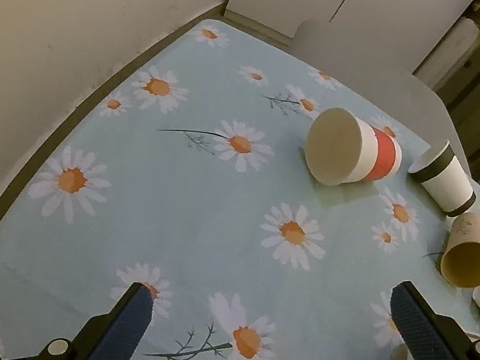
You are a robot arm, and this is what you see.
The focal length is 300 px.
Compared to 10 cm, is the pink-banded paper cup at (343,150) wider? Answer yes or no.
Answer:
no
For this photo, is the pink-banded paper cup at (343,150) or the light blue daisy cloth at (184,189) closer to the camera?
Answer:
the light blue daisy cloth
